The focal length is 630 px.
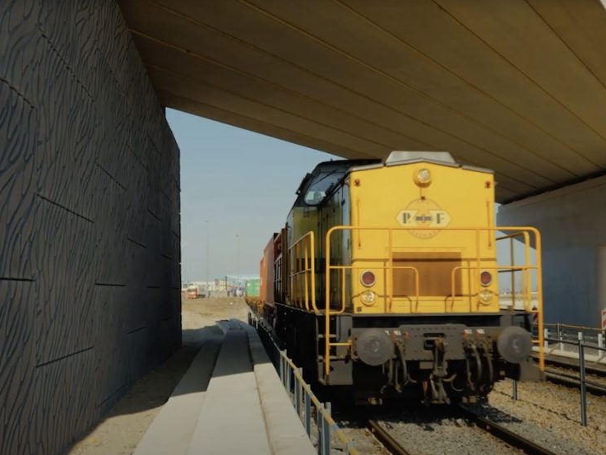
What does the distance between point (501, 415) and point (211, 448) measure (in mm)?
4712

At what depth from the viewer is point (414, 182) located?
28.4 ft

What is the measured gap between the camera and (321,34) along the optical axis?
11.5 meters

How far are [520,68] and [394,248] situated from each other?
6.53 metres

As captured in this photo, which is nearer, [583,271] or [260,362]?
[260,362]

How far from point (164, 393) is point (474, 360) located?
17.1ft

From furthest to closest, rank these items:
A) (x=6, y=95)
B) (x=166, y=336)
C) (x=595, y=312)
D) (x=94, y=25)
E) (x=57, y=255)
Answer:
1. (x=595, y=312)
2. (x=166, y=336)
3. (x=94, y=25)
4. (x=57, y=255)
5. (x=6, y=95)

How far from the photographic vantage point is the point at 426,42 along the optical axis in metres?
11.8

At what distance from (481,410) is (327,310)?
334 cm

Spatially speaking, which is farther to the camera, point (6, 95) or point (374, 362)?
point (374, 362)

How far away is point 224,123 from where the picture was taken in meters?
18.1

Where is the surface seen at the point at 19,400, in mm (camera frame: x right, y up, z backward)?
(-2289, -1393, -5105)

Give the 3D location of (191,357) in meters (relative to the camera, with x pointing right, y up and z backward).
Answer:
(-2.91, -3.39, -16.49)

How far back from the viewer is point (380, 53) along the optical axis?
1234cm

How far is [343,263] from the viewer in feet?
29.4

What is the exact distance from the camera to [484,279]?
8.55 m

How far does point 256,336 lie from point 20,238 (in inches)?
602

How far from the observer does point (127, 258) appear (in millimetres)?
10068

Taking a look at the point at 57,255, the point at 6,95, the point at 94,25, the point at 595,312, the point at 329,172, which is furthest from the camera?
the point at 595,312

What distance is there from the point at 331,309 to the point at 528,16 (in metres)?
5.94

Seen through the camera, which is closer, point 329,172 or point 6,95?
point 6,95

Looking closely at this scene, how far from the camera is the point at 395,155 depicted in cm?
897

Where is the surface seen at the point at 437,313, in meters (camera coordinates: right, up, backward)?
(1.64, -1.06, -7.76)
